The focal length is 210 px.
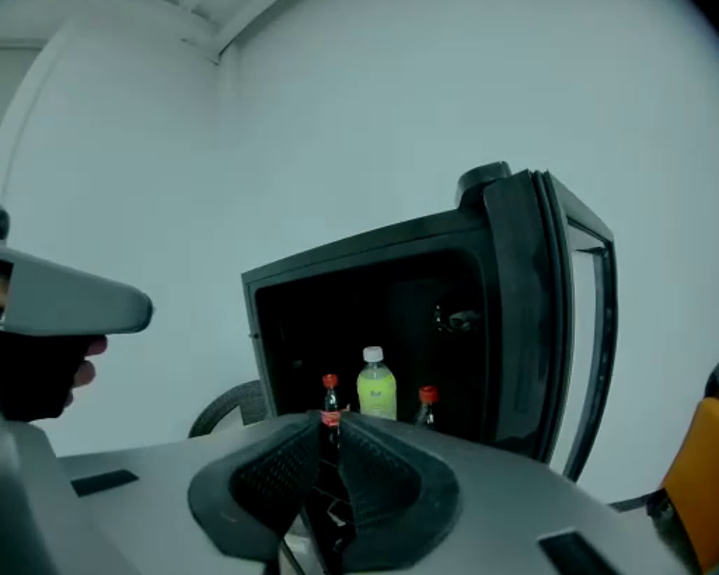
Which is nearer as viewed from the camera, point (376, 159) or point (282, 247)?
point (376, 159)

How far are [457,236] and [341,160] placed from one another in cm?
64.5

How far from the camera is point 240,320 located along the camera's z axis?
888 millimetres

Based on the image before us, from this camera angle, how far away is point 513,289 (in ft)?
0.42

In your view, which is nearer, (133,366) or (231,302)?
(133,366)

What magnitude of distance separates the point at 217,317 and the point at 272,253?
39.2 cm

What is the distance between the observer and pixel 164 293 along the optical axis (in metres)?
0.63

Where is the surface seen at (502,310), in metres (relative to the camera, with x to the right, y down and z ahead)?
(0.098, 0.014, 0.133)

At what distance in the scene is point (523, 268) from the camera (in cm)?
12.1

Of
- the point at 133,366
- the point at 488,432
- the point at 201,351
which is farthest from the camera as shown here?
the point at 201,351

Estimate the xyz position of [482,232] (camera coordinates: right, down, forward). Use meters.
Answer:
(0.105, -0.048, 0.170)

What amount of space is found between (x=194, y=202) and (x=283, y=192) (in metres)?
0.44

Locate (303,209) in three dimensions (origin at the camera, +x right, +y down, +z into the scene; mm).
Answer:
(-200, -290, 743)

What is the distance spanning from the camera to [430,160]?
1.859 ft

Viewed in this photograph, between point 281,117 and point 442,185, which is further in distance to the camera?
point 281,117

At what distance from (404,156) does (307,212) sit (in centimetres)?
37.3

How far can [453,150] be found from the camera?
21.24 inches

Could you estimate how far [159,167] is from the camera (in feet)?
2.02

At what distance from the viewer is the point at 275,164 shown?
790 millimetres

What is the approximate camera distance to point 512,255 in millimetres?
126

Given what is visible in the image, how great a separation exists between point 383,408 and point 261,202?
894 millimetres

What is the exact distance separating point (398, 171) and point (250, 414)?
1.11 meters

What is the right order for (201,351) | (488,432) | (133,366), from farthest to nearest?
(201,351)
(133,366)
(488,432)
